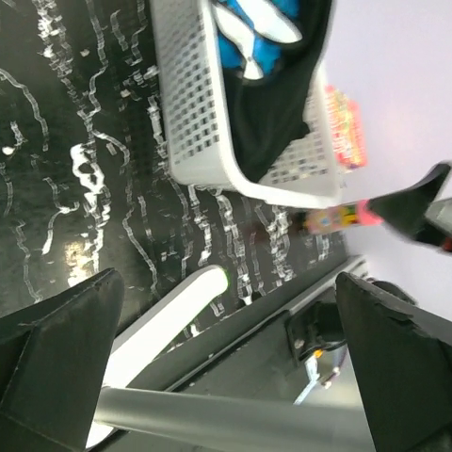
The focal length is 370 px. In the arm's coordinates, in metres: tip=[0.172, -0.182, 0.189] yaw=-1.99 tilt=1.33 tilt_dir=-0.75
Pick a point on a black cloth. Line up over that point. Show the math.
Black cloth: pixel (266, 108)
Where the gripper would land: (23, 301)
Gap right in the image ≈ 0.160 m
Gap up in the image ≈ 0.206 m
Image right, in the arm's axes = (cos(yaw), sin(yaw)) = (cos(-1.99), sin(-1.99)) = (-0.407, -0.913)
Image up, in the arm's axes = (-sin(yaw), cos(yaw)) = (0.913, -0.407)
Move = gap right × image right + gap up × image up = 0.160 × (-0.407, -0.913) + 0.206 × (0.913, -0.407) = (0.123, -0.230) m
New position = tip + move = (0.172, -0.182) + (0.123, -0.230) = (0.295, -0.412) m
Distance to move = √(0.123² + (-0.230)²) = 0.261 m
Lined up before moving (within 0.02 m)? 0.261 ≥ 0.02, so no
